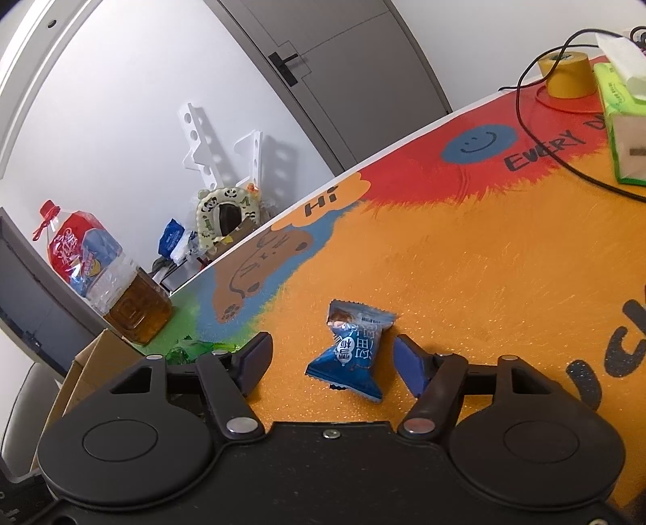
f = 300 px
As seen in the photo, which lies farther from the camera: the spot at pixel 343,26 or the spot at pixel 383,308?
The spot at pixel 343,26
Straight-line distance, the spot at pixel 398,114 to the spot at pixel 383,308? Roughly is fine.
About 1.72 m
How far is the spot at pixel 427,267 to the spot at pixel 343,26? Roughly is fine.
About 1.70 m
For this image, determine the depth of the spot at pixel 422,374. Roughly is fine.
About 0.09 m
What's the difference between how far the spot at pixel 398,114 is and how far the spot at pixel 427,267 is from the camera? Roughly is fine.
About 1.39 m
